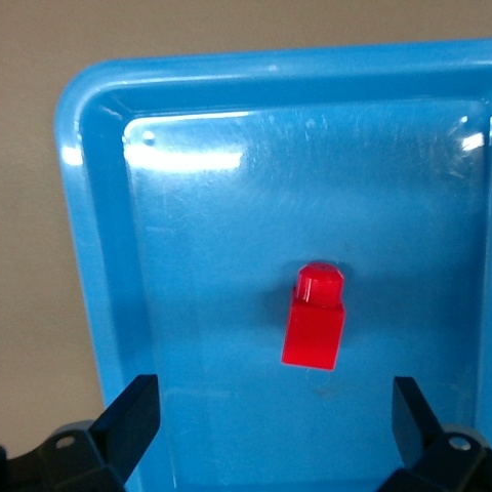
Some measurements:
1. What left-right shift would put the TCP in line with the blue tray at (398, 164)?
A. 6.8 cm to the left
B. 6.8 cm to the right
B
2. Which way should I jog the tool to line it up with the red block at (314, 332), left or right?
A. right
B. left
A
